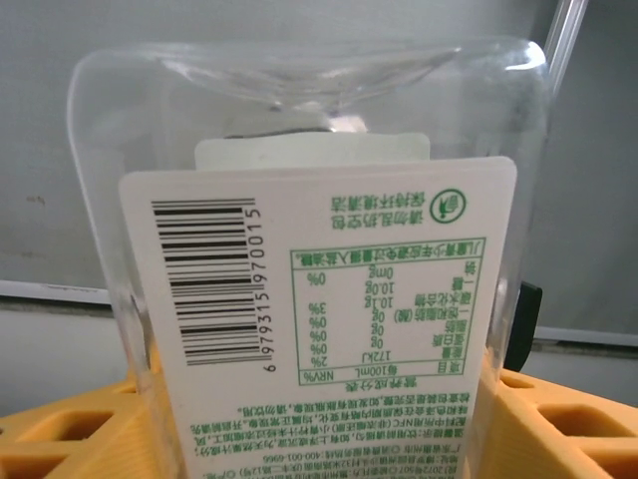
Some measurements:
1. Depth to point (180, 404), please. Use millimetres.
around 65 mm
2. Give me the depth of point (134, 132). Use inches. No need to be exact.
around 2 in
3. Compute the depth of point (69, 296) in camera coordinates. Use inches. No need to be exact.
around 28 in
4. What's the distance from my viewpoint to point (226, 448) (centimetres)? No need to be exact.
around 7 cm
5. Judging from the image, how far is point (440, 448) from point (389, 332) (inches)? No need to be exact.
around 1 in
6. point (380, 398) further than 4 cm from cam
yep
